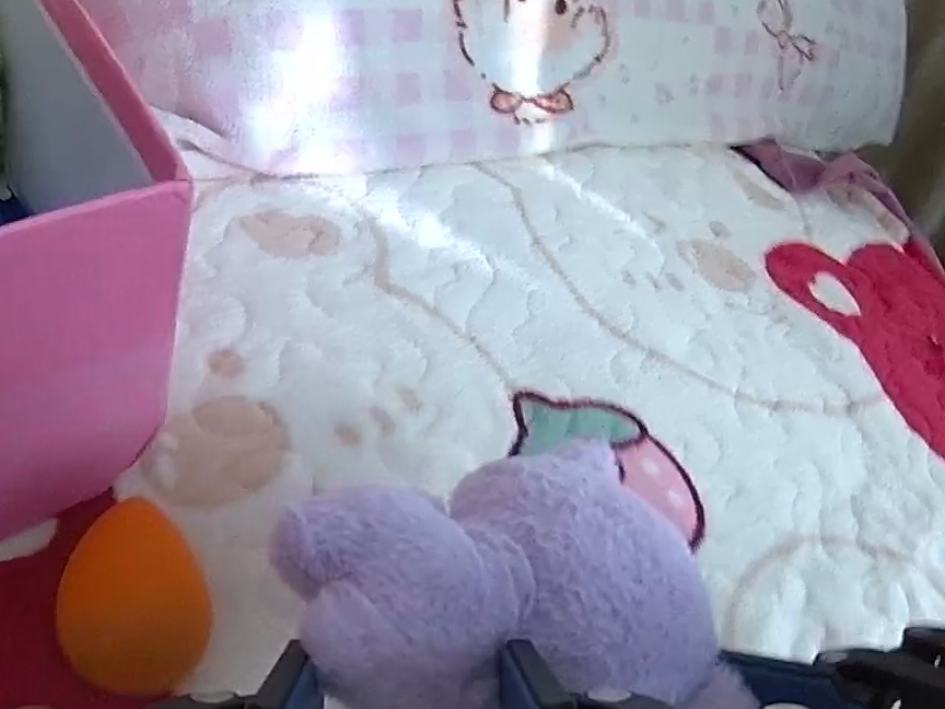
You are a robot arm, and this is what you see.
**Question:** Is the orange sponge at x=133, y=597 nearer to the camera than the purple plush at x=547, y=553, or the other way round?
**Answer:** The purple plush.

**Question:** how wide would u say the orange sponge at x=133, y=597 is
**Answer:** 4.2 centimeters.

